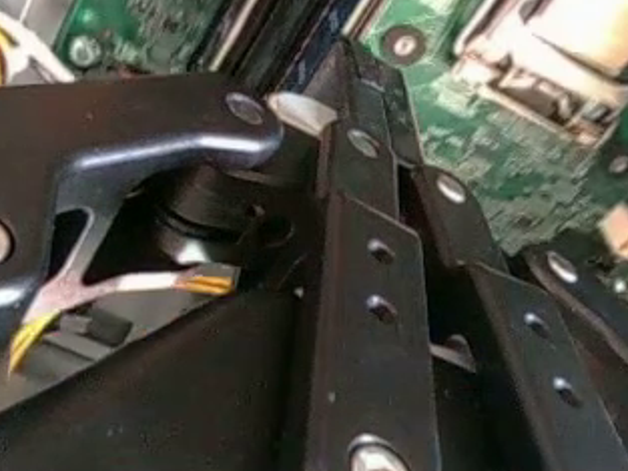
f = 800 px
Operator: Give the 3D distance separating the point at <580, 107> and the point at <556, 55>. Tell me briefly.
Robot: It's about 1.9 centimeters.
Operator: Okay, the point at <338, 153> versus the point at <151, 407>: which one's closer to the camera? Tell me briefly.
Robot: The point at <151, 407> is nearer the lens.
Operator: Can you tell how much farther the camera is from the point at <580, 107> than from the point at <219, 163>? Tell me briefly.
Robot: I'd say 10.7 centimeters.
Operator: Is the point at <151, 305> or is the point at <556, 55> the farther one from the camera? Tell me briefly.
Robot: Farther: the point at <151, 305>
